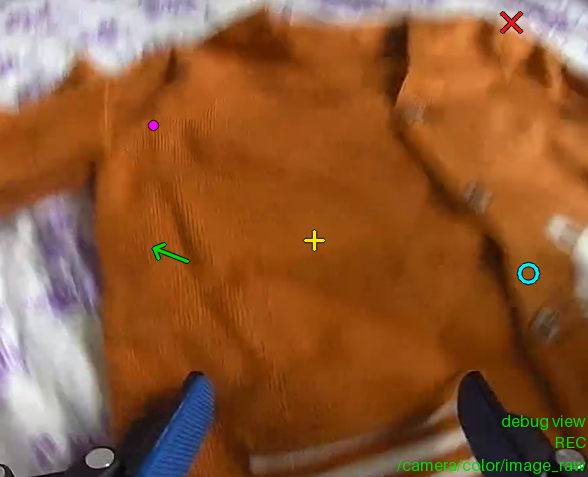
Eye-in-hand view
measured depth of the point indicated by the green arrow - 5.7 in
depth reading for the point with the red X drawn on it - 12.6 in
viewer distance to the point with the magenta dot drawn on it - 6.8 in
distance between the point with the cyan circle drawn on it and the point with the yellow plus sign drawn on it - 3.4 in
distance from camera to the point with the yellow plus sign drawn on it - 6.0 in
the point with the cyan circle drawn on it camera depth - 5.5 in
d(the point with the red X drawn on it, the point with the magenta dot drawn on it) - 14.1 in
